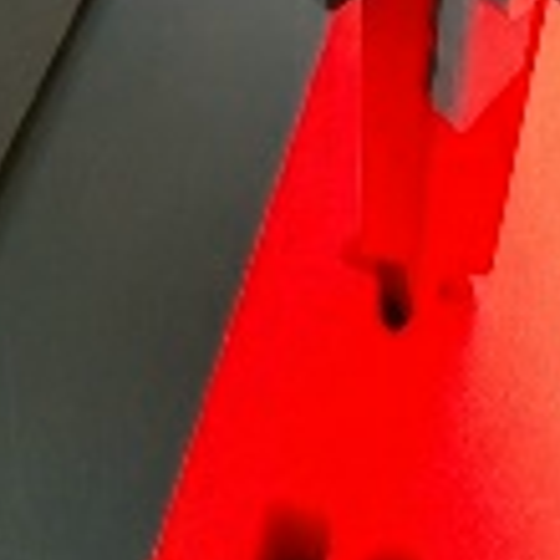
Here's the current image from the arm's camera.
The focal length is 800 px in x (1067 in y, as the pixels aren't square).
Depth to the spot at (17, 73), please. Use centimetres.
~30.7 cm
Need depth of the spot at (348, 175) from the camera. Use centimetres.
~23.5 cm
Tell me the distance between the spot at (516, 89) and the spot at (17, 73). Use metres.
~0.215 m
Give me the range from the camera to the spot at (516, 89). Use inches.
~6.0 in
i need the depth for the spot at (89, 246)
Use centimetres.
~29.1 cm
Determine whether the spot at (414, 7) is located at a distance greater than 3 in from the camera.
Yes
